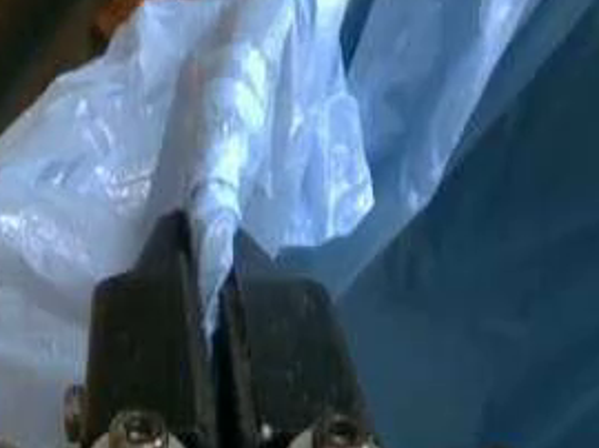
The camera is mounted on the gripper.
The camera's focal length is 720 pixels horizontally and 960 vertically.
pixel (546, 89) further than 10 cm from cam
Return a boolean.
True
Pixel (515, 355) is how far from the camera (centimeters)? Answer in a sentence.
The distance between the lens and pixel (515, 355) is 24 cm.
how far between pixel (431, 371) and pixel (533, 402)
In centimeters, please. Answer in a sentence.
Pixel (533, 402) lies at a distance from pixel (431, 371) of about 3 cm.
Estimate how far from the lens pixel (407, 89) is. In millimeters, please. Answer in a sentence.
Pixel (407, 89) lies at roughly 188 mm from the camera.
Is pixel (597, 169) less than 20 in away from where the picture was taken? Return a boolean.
True
